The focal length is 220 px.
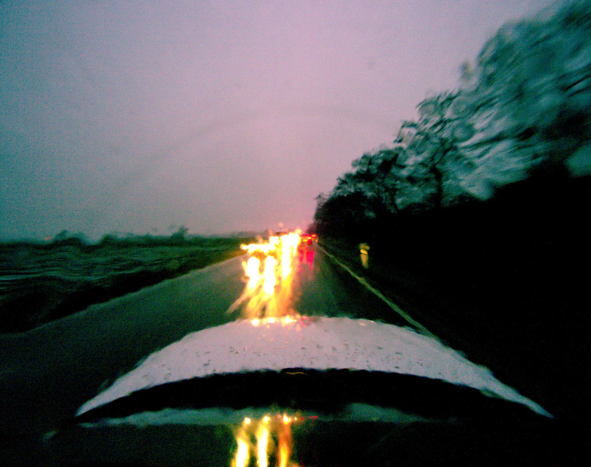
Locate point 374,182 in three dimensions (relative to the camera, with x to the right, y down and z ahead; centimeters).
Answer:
(783, -495, 2166)

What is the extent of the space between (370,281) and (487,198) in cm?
721

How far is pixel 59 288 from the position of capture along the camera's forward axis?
12413 mm

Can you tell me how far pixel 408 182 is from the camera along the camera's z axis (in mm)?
16048

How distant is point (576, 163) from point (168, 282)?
1712 cm

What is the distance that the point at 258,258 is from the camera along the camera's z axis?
1846cm

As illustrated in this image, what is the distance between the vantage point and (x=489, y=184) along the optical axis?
383 inches

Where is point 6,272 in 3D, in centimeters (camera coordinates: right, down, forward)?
(-2532, 339, 2006)

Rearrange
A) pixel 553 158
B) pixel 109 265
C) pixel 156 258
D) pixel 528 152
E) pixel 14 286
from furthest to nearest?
pixel 156 258
pixel 109 265
pixel 14 286
pixel 553 158
pixel 528 152

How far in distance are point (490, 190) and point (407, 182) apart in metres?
6.94

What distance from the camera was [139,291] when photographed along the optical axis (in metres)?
6.82

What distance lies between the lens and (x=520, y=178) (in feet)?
27.1

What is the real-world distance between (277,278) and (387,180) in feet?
65.8

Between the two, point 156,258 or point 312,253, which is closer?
point 312,253

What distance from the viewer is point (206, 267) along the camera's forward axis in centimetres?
1267

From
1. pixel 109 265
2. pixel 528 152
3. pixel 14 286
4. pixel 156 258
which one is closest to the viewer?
pixel 528 152

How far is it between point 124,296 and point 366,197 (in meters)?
22.2

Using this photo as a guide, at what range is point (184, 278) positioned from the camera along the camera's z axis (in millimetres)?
9220

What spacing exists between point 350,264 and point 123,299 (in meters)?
9.43

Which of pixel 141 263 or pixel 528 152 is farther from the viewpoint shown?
pixel 141 263

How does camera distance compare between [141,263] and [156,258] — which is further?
[156,258]

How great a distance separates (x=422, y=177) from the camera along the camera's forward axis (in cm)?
1382

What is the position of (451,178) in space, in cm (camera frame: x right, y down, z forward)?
(1042, -358, 1456)
